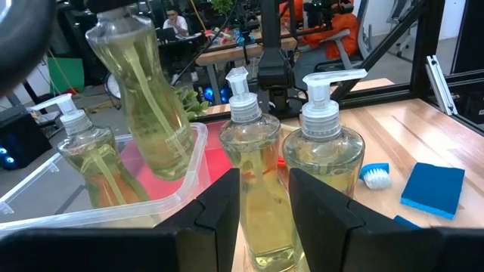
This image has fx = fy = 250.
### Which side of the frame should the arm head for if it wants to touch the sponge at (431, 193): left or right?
Right.

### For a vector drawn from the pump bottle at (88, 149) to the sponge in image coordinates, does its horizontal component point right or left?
Right.

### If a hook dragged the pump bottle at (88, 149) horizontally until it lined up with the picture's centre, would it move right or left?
Right.

